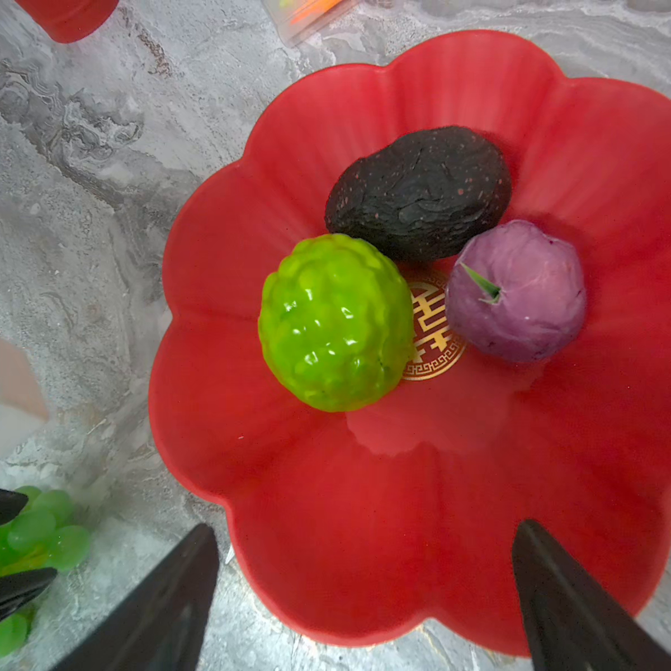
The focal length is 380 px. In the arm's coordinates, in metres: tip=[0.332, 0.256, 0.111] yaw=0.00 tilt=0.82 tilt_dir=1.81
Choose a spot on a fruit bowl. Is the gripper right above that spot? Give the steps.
Fruit bowl: pixel (377, 501)
Spot straight below the gripper: (410, 512)
Error right in the picture ≈ -0.015 m
Error up in the picture ≈ 0.003 m
Picture right, in the arm's axes = (cos(yaw), sin(yaw)) = (cos(0.00), sin(0.00)) = (1.000, 0.000)
Picture up, in the arm's axes = (-sin(yaw), cos(yaw)) = (0.000, 1.000)
Move = error right × picture right + error up × picture up = -0.015 × (1.000, 0.000) + 0.003 × (0.000, 1.000) = (-0.015, 0.003) m
Target = tip + move = (0.332, 0.256) + (-0.015, 0.003) = (0.317, 0.259) m
Distance to move = √((-0.015)² + 0.003²) = 0.015 m
Lined up (within 0.02 m)? 0.015 < 0.02, so yes
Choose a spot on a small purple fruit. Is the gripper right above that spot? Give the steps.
Small purple fruit: pixel (515, 287)
Spot straight below the gripper: (410, 512)
Error right in the picture ≈ 0.048 m
Error up in the picture ≈ 0.080 m
Picture right, in the arm's axes = (cos(yaw), sin(yaw)) = (cos(0.00), sin(0.00)) = (1.000, 0.000)
Picture up, in the arm's axes = (-sin(yaw), cos(yaw)) = (0.000, 1.000)
Move = error right × picture right + error up × picture up = 0.048 × (1.000, 0.000) + 0.080 × (0.000, 1.000) = (0.048, 0.080) m
Target = tip + move = (0.332, 0.256) + (0.048, 0.080) = (0.380, 0.336) m
Distance to move = √(0.048² + 0.080²) = 0.093 m
Lined up (within 0.02 m)? 0.093 ≥ 0.02, so no
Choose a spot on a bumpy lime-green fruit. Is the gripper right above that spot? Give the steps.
Bumpy lime-green fruit: pixel (336, 308)
Spot straight below the gripper: (410, 512)
Error right in the picture ≈ -0.020 m
Error up in the picture ≈ 0.071 m
Picture right, in the arm's axes = (cos(yaw), sin(yaw)) = (cos(0.00), sin(0.00)) = (1.000, 0.000)
Picture up, in the arm's axes = (-sin(yaw), cos(yaw)) = (0.000, 1.000)
Move = error right × picture right + error up × picture up = -0.020 × (1.000, 0.000) + 0.071 × (0.000, 1.000) = (-0.020, 0.071) m
Target = tip + move = (0.332, 0.256) + (-0.020, 0.071) = (0.312, 0.327) m
Distance to move = √((-0.020)² + 0.071²) = 0.074 m
Lined up (within 0.02 m)? 0.074 ≥ 0.02, so no
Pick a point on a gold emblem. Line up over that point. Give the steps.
Gold emblem: pixel (437, 343)
Spot straight below the gripper: (410, 512)
Error right in the picture ≈ 0.014 m
Error up in the picture ≈ 0.076 m
Picture right, in the arm's axes = (cos(yaw), sin(yaw)) = (cos(0.00), sin(0.00)) = (1.000, 0.000)
Picture up, in the arm's axes = (-sin(yaw), cos(yaw)) = (0.000, 1.000)
Move = error right × picture right + error up × picture up = 0.014 × (1.000, 0.000) + 0.076 × (0.000, 1.000) = (0.014, 0.076) m
Target = tip + move = (0.332, 0.256) + (0.014, 0.076) = (0.346, 0.332) m
Distance to move = √(0.014² + 0.076²) = 0.077 m
Lined up before the move (within 0.02 m)? 0.077 ≥ 0.02, so no
